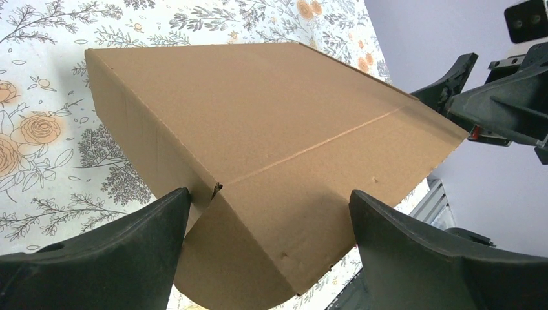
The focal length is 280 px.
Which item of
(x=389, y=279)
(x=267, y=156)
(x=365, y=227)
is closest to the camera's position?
(x=389, y=279)

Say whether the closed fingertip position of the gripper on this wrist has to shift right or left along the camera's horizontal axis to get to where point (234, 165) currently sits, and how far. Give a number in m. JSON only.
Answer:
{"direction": "left", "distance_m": 0.019}

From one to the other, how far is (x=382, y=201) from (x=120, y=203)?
0.797 ft

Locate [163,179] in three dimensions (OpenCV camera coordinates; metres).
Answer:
(-0.070, 0.014, 0.175)

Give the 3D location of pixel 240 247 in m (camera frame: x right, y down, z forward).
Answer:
(-0.016, 0.040, 0.126)

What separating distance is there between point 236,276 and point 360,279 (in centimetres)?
40.6

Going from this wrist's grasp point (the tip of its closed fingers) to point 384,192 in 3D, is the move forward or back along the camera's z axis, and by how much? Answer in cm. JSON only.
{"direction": "forward", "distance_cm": 2.2}

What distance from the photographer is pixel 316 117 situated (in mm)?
208

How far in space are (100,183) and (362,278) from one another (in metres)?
0.42

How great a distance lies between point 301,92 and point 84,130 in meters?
0.21

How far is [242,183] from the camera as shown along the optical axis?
138mm

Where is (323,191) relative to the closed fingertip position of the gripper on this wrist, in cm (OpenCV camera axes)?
(2.9, 0.0, 0.4)

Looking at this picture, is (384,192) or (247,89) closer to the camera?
(384,192)

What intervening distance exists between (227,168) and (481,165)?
2.489 ft

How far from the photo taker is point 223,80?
21.9 centimetres

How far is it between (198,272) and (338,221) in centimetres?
8.0

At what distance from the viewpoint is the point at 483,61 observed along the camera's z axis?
0.60 meters

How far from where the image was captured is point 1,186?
0.22 meters

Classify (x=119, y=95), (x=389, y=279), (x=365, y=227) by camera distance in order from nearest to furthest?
(x=389, y=279) → (x=365, y=227) → (x=119, y=95)

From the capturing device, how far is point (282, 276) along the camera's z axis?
0.11 metres

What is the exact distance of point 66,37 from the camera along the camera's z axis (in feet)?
0.89

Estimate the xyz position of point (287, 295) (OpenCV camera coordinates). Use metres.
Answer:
(0.005, 0.056, 0.112)

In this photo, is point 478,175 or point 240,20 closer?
point 240,20

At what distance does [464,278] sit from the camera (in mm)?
60

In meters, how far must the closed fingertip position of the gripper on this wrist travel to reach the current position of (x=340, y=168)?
0.05

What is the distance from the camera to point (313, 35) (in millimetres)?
521

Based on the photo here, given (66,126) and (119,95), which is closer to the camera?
(119,95)
